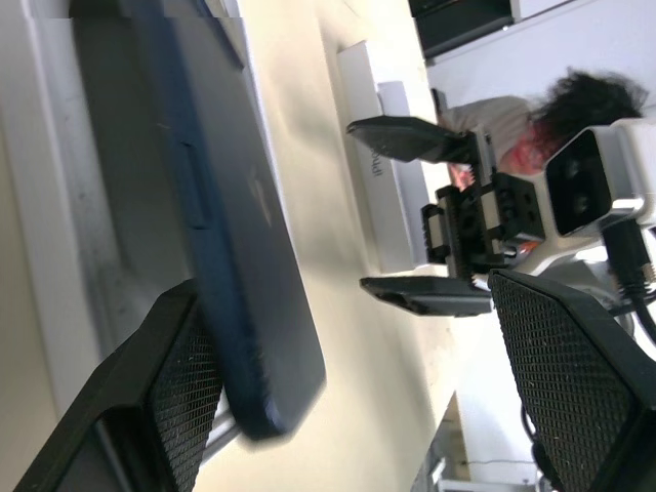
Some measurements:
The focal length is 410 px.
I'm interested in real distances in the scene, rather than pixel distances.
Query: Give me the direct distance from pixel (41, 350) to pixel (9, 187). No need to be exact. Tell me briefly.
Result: That's roughly 43 mm.
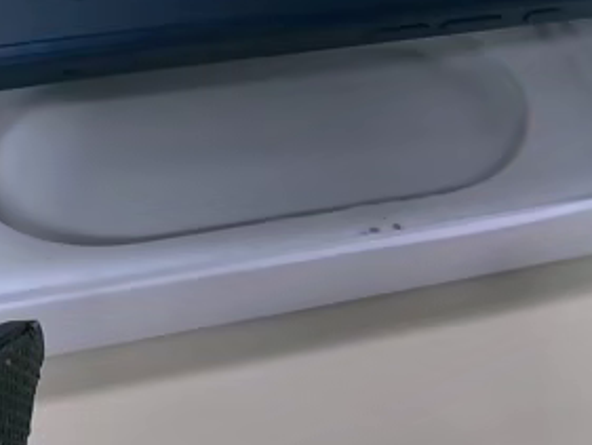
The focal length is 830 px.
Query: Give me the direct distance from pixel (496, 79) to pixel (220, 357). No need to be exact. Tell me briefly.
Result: That's roughly 109 mm.
